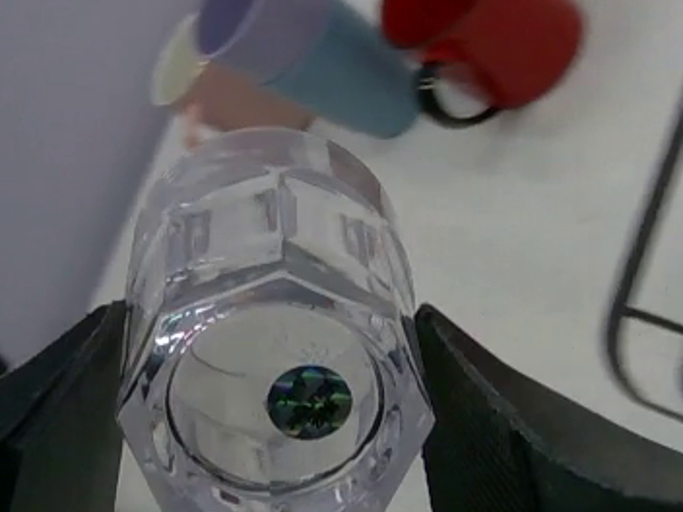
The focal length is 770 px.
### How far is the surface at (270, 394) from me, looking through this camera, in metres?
0.122 m

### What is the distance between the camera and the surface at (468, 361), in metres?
0.110 m

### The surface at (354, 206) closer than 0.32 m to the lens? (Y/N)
Y

